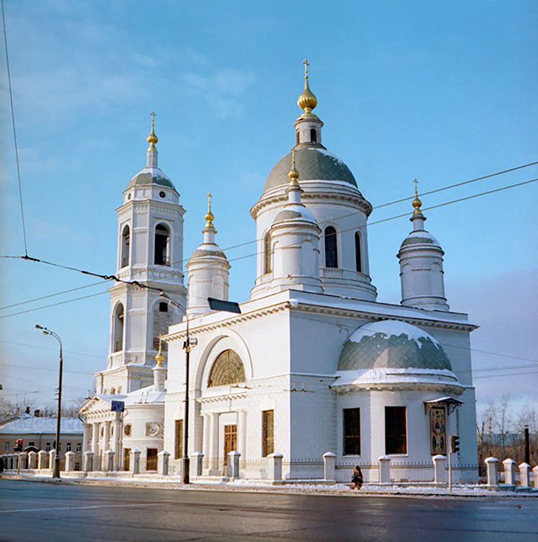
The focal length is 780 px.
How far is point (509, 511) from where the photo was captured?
53.3ft

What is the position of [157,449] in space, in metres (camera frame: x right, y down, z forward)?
(-6.81, 10.89, 47.94)

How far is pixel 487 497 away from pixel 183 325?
21396mm

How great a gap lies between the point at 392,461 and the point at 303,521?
19.3 m

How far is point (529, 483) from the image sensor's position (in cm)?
3191

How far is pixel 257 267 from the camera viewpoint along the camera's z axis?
40.8m

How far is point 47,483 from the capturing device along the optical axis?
35.8m

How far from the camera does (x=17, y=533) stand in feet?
35.8

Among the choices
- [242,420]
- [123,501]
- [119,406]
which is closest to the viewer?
[123,501]

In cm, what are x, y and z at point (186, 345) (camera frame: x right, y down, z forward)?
(-330, 298, 3148)

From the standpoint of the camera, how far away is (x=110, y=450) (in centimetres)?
4703

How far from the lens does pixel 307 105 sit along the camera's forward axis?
42.8 m

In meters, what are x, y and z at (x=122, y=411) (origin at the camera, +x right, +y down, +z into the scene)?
(-8.98, 8.60, 48.00)

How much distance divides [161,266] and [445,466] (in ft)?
98.5

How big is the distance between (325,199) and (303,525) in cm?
2834

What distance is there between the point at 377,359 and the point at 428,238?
10271 mm

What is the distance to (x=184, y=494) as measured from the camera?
2314cm

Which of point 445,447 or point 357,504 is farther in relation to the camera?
point 445,447

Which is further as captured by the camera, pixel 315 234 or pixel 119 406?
pixel 119 406

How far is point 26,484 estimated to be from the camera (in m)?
32.8

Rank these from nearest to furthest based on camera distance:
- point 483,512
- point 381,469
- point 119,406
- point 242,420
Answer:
point 483,512 → point 381,469 → point 242,420 → point 119,406

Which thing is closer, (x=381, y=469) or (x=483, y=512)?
(x=483, y=512)

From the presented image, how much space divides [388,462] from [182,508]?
15.3 metres
